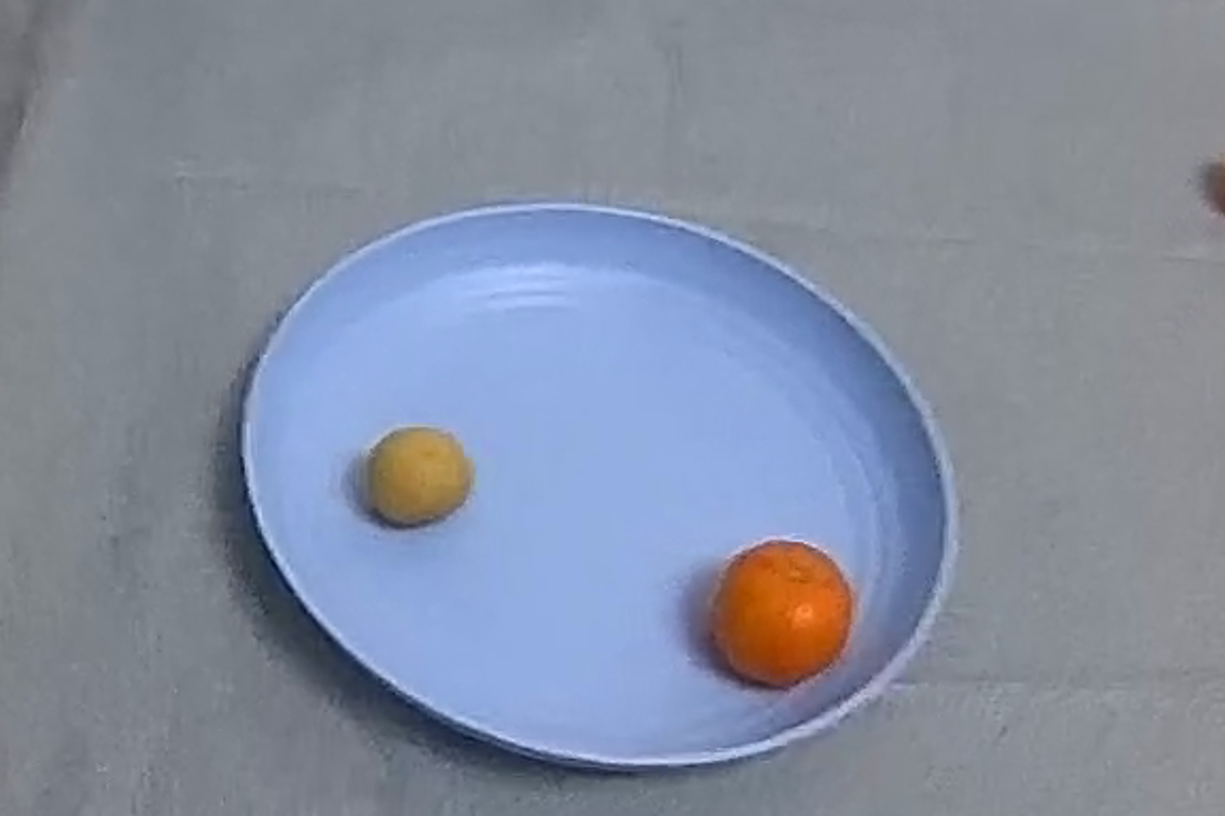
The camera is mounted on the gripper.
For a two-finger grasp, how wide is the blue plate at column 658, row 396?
approx. 197mm
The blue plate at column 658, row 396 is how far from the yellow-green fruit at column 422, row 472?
approx. 86mm
